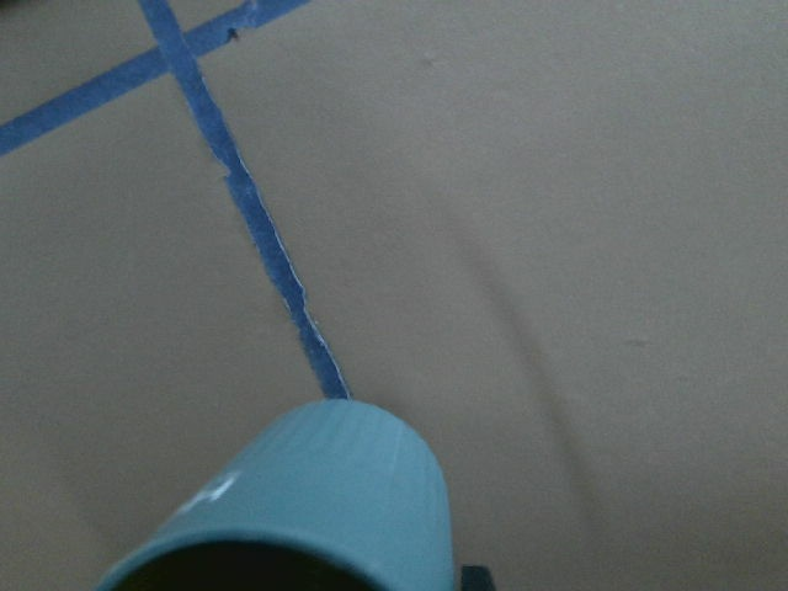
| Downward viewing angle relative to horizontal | 87° |
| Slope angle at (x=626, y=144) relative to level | 0° |
